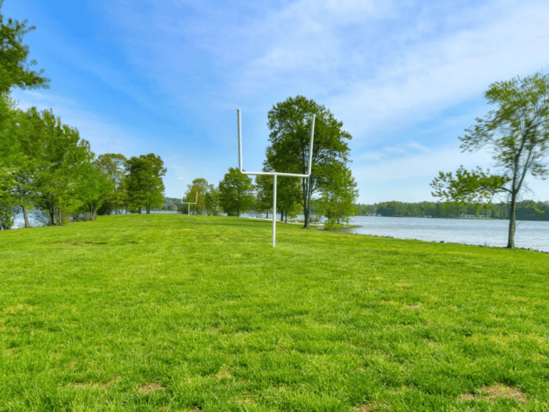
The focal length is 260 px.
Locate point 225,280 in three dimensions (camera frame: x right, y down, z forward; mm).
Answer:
(-1191, 1791, 6348)

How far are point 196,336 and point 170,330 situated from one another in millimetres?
479

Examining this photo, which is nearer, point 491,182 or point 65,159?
point 491,182

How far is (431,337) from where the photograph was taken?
353cm

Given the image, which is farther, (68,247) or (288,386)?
(68,247)

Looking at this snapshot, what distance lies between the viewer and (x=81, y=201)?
28.4 metres

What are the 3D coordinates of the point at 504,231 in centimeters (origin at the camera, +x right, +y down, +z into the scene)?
(4163, 458, 4781)

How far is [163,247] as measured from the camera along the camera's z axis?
37.3 ft

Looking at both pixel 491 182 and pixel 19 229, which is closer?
pixel 491 182

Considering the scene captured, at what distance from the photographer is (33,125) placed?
993 inches

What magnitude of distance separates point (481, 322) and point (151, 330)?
193 inches

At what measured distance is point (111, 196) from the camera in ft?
145

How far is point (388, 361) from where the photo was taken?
9.64 feet

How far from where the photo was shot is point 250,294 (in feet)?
17.3

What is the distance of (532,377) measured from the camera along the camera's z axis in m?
2.65

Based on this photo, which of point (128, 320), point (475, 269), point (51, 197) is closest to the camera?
point (128, 320)

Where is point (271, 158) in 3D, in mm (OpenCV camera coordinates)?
(-377, -5349, 29906)

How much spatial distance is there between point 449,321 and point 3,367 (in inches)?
223

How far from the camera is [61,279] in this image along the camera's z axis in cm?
629

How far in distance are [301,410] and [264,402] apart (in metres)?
0.33

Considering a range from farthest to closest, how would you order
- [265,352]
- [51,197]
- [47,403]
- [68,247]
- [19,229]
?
1. [51,197]
2. [19,229]
3. [68,247]
4. [265,352]
5. [47,403]

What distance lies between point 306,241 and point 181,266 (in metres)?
8.02

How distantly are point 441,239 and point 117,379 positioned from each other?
31.9 metres
